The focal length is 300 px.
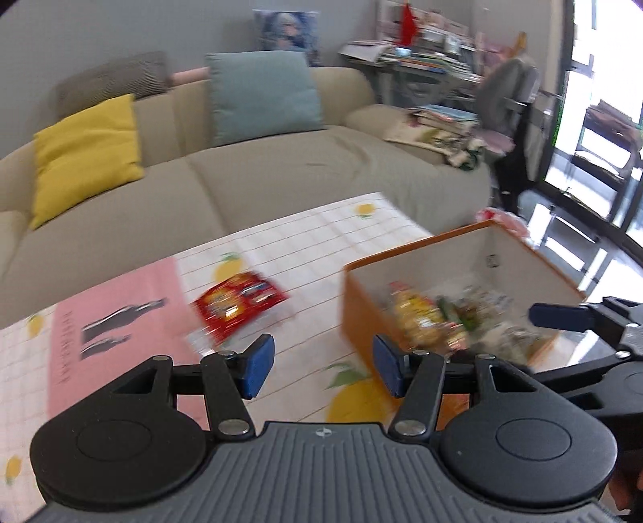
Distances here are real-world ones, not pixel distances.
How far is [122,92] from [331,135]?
2.827 ft

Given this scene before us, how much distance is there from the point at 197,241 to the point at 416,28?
1640 millimetres

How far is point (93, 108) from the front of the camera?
0.71 m

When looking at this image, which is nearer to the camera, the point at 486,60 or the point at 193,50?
the point at 193,50

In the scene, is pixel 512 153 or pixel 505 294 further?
pixel 512 153

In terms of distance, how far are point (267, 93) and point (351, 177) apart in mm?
552

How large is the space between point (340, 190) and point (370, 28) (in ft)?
4.29

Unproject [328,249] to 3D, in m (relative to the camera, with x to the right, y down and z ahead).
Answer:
(0.009, -0.036, 0.543)

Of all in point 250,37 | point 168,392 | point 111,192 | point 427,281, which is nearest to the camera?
point 168,392

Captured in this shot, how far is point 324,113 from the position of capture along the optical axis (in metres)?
1.25

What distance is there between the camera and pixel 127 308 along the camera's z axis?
1.384 ft

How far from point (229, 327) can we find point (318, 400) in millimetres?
145

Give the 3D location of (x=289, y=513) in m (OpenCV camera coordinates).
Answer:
(-0.006, 0.040, 0.037)

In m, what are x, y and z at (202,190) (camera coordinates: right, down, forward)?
(-0.331, -0.217, 0.750)

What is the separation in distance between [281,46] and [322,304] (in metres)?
1.25

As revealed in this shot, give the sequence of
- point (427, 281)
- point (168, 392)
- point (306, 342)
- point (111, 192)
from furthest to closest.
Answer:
point (111, 192), point (427, 281), point (306, 342), point (168, 392)

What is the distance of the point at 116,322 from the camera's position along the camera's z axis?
39.8cm

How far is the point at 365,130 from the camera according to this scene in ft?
3.91

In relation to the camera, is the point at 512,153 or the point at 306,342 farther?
the point at 512,153

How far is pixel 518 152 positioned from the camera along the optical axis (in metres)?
1.02

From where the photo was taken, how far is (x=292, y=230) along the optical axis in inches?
23.23

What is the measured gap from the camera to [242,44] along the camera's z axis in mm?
1053

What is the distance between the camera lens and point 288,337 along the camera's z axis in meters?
0.40
